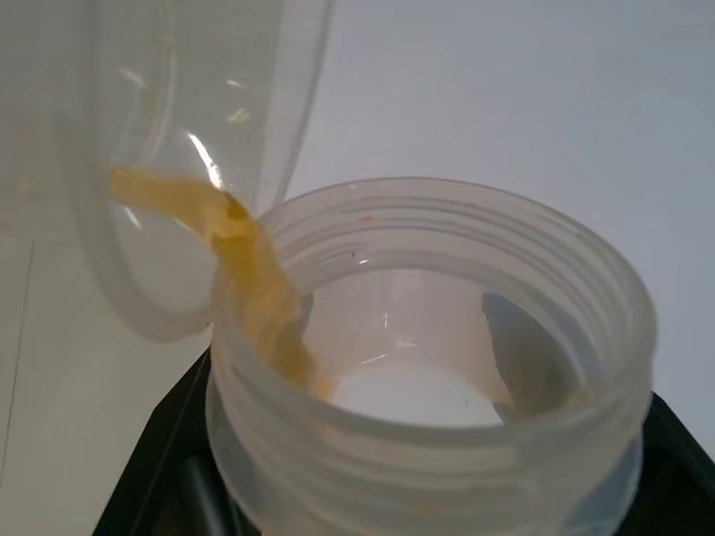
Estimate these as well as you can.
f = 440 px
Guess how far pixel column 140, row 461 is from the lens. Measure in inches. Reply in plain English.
Pixel column 140, row 461 has a depth from the camera of 2.5 inches.

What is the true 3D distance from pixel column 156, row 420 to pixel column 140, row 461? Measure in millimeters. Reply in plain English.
The distance from pixel column 156, row 420 to pixel column 140, row 461 is 7 millimeters.

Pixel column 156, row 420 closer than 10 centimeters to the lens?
yes

